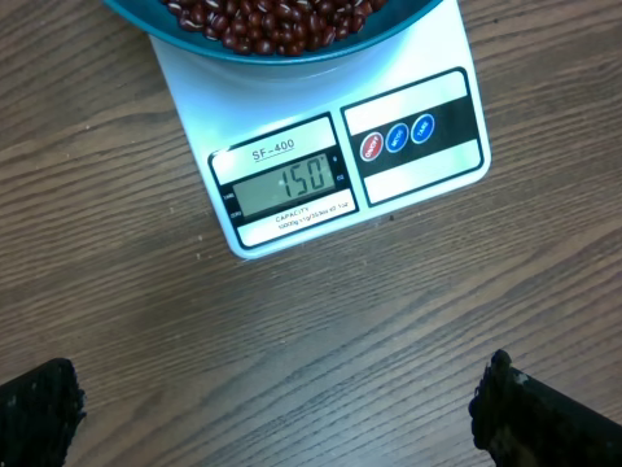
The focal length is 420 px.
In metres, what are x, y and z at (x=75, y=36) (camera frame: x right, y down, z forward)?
(-0.128, -0.107, 0.221)

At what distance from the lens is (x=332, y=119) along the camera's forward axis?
22.0 centimetres

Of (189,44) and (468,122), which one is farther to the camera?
(468,122)

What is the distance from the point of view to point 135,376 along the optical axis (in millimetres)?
253

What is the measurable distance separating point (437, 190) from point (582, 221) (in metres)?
0.100

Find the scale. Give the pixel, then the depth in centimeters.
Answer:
[421,175], 23.5 centimeters

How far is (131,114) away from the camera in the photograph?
230 millimetres

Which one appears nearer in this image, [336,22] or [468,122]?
[336,22]

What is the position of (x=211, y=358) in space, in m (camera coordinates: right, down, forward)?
(-0.061, 0.077, 0.256)

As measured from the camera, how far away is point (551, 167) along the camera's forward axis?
0.258 m

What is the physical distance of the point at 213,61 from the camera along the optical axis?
208 mm

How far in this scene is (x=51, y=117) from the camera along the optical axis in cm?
22.6

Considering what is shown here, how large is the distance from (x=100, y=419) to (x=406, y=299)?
20.5cm

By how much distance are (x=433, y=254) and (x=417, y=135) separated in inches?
2.91

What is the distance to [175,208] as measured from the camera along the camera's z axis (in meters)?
0.240

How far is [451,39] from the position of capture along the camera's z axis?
0.719 feet

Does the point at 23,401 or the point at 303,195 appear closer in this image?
the point at 23,401

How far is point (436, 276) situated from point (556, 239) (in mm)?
78
